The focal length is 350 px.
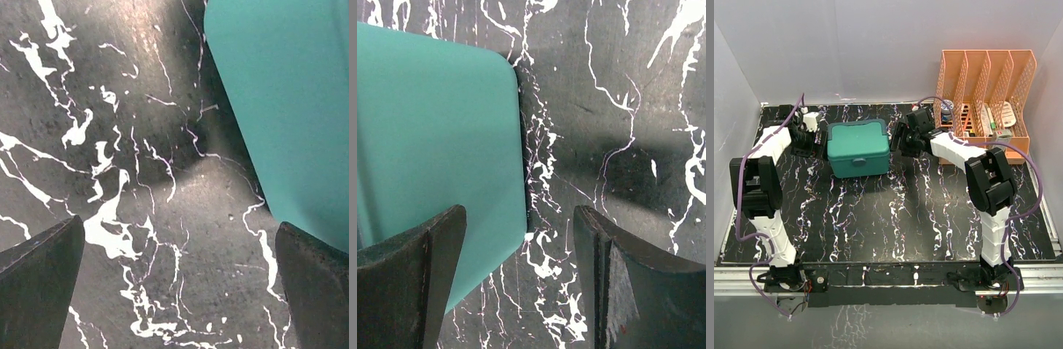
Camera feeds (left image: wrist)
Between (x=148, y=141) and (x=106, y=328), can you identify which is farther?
(x=106, y=328)

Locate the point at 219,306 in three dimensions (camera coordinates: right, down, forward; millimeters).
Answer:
(32, 93, 239)

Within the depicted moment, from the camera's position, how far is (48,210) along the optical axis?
0.635 ft

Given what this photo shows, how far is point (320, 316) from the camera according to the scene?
0.098 m

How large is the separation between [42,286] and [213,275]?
14.3 cm

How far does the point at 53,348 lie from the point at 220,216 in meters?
0.126

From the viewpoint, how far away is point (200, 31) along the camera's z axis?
0.177 meters

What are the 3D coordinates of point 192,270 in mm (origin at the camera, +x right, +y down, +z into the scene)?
(12, 63, 225)

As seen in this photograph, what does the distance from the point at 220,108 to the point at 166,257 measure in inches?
3.83

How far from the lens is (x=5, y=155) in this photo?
180 millimetres

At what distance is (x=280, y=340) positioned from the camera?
0.859ft

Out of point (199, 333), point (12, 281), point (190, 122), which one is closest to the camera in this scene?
point (12, 281)

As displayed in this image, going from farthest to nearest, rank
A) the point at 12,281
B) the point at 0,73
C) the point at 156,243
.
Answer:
the point at 156,243 → the point at 0,73 → the point at 12,281

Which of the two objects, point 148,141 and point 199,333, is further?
point 199,333

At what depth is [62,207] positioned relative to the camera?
0.194 m

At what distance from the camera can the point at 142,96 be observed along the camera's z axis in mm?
183

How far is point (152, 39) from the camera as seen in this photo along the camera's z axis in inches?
6.87

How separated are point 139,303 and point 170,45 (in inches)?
6.27

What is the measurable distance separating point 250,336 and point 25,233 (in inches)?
6.97

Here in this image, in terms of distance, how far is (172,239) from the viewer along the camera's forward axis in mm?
214

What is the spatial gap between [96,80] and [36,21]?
0.037 meters

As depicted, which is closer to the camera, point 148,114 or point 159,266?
point 148,114

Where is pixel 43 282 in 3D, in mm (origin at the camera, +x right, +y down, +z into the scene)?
(-41, 34, 108)
